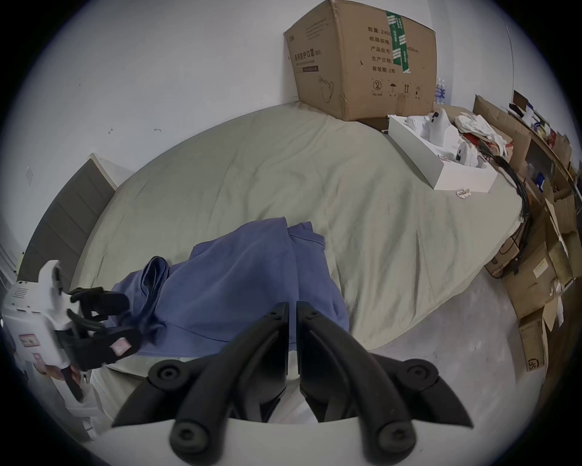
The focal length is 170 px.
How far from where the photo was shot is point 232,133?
0.646 meters

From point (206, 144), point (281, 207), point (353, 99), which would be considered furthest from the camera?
point (206, 144)

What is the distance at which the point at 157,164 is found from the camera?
0.709 metres

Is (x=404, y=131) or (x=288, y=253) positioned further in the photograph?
(x=404, y=131)

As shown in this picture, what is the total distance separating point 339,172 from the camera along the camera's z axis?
33.2 centimetres

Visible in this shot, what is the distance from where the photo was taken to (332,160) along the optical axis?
0.361 meters

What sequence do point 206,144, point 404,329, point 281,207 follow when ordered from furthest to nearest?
1. point 206,144
2. point 281,207
3. point 404,329

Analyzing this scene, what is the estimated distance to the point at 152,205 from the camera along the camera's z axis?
42.5cm

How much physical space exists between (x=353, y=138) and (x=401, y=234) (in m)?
0.338

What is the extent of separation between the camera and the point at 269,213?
0.290 metres

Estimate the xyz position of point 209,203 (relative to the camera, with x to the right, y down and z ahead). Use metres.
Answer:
(-0.180, -0.067, 0.349)

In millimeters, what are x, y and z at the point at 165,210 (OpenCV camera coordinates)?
(-335, -61, 382)

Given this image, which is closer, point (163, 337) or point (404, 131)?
point (163, 337)

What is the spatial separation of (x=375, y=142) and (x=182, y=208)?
1.750ft

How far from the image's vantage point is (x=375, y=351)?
6.02 inches

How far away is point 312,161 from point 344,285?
28.5cm

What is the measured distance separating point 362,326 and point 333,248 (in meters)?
0.108

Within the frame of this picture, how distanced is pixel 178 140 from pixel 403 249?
1.286 meters

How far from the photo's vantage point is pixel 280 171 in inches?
14.40

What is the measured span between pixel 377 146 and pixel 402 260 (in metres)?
0.336

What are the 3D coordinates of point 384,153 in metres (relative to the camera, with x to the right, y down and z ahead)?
(0.233, -0.199, 0.359)

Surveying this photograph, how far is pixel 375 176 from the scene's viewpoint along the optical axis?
1.013ft
